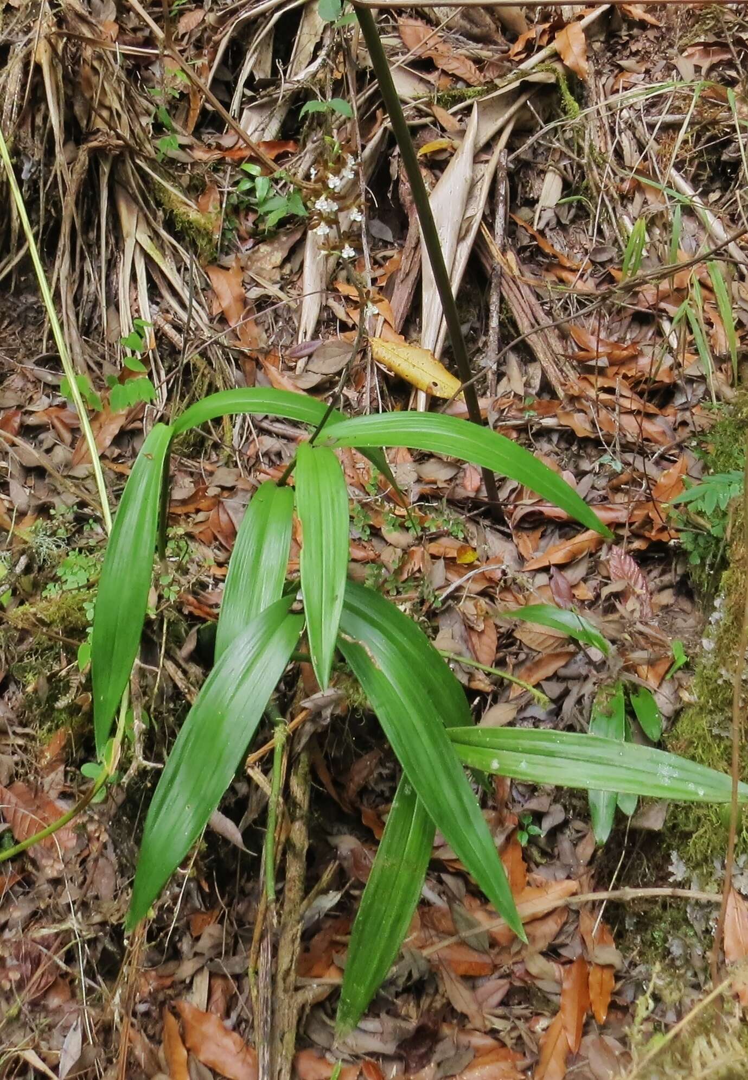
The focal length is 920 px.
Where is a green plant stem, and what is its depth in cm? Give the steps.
Position in the image: (273, 800)
Edges: (269, 902), (275, 707)
Size in the image = √((275 − 269)² + (902 − 707)²) = 195 px
Actual size ≈ 13.4 cm
Distance from the camera = focal length × actual size / size in the image = 920 × 13.4 / 195 = 63.2 cm
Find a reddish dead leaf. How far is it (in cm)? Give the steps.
Position in the image: (598, 970)
Edges: (588, 908), (603, 1023)
Size in the image = √((603 − 588)² + (1023 − 908)²) = 116 px
Actual size ≈ 9.3 cm
Distance from the camera = focal length × actual size / size in the image = 920 × 9.3 / 116 = 73.8 cm
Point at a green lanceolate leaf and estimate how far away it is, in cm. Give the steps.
Position in the image: (398, 838)
Edges: (353, 1026), (427, 641)
Size in the image = √((427 − 353)² + (1026 − 641)²) = 392 px
Actual size ≈ 25.2 cm
Distance from the camera = focal length × actual size / size in the image = 920 × 25.2 / 392 = 59.1 cm
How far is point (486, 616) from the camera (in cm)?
87.5
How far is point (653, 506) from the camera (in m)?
0.898
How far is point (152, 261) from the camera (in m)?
1.014
